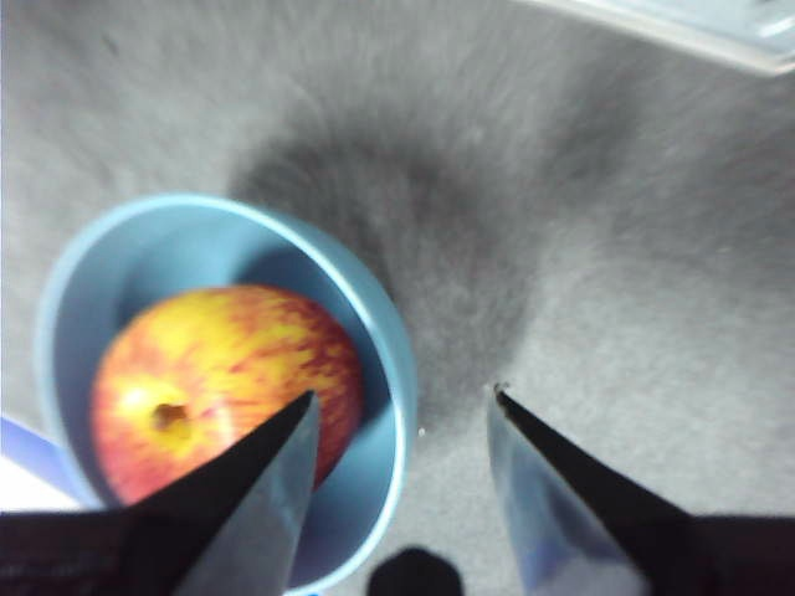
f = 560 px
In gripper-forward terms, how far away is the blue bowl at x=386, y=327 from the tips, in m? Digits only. 0.022
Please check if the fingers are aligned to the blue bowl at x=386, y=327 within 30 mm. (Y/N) Y
